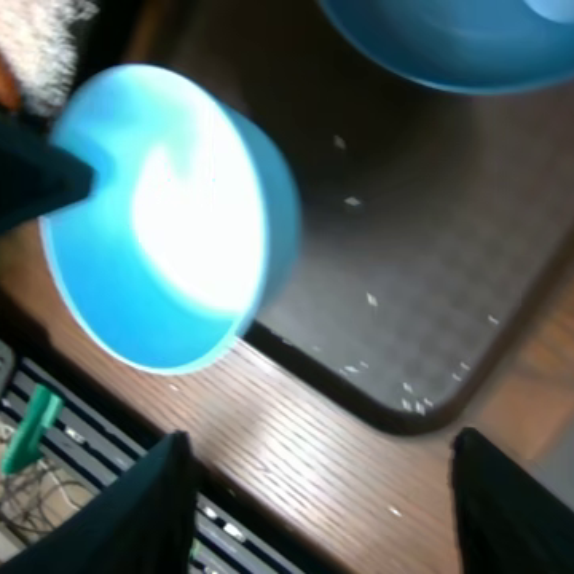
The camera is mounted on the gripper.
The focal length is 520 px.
State the distance between the gripper fingertips and the glossy blue plate at 471,47.
[a] 3.5 inches [b] 2.0 inches [c] 6.1 inches [d] 10.8 inches
d
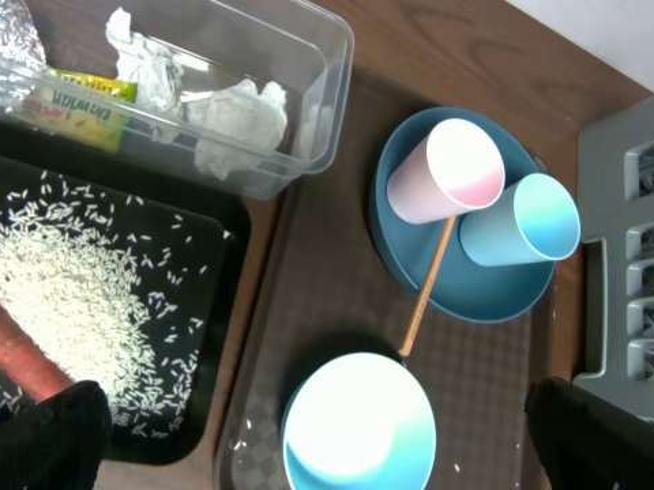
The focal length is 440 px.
State the distance between the gripper fingertips and the brown tray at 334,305.
[a] 5.1 inches [b] 11.2 inches [c] 2.3 inches
b
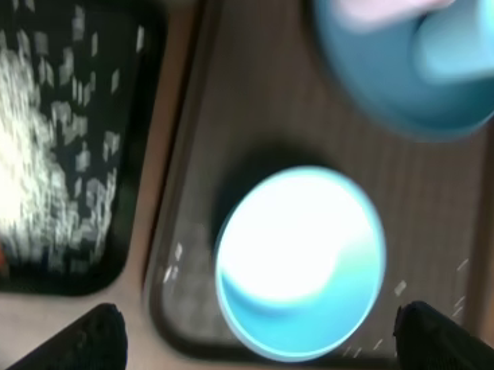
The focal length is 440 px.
State the distance between the gripper fingertips and the brown tray at 271,120.
[a] 9.6 inches [b] 6.6 inches [c] 14.0 inches [d] 20.5 inches
a
